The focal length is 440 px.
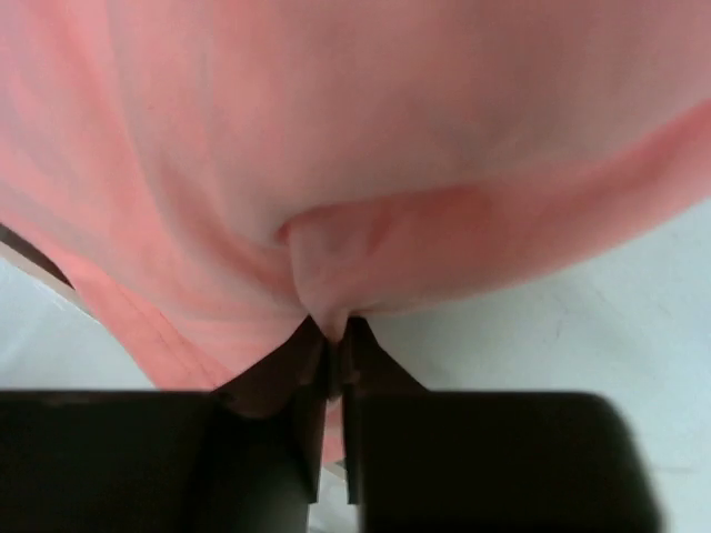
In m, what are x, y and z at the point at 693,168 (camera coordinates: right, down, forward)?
(0.068, -0.021, 0.086)

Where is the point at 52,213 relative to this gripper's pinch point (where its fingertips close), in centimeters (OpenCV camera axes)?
(-10.2, -3.8, 0.5)

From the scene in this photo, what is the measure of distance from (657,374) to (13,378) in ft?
1.199

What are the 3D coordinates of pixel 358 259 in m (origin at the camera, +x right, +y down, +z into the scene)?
(0.001, -0.004, 0.122)

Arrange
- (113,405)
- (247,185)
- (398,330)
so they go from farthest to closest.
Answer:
(398,330)
(247,185)
(113,405)

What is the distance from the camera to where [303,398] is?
3.07 inches

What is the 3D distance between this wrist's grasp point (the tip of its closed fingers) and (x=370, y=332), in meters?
0.033

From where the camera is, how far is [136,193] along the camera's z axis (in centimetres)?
13.9

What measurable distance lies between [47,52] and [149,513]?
0.444 feet

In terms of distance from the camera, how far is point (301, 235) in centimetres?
12.6

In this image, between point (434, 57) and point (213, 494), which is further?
point (434, 57)

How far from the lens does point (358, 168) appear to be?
4.30 inches

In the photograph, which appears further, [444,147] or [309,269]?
[309,269]

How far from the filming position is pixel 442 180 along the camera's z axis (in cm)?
10.7

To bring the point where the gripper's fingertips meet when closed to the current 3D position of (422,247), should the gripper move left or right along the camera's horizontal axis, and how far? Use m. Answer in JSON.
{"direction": "right", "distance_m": 0.024}

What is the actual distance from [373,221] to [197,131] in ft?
0.177

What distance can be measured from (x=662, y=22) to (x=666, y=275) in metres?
0.057

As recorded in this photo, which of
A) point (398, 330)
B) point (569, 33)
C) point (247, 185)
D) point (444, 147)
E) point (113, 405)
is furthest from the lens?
point (398, 330)

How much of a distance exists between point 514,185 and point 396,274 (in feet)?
0.126

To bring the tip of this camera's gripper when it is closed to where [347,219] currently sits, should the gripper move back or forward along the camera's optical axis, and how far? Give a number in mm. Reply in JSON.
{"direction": "back", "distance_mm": 30}

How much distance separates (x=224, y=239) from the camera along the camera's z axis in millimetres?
136

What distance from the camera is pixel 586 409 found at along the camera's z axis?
34mm

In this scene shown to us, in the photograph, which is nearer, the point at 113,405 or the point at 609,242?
the point at 113,405

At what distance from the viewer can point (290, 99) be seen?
103 millimetres

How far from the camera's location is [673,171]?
8.8 centimetres

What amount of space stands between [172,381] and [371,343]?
0.127 meters

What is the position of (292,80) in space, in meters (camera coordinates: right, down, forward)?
(-0.015, -0.044, 0.100)
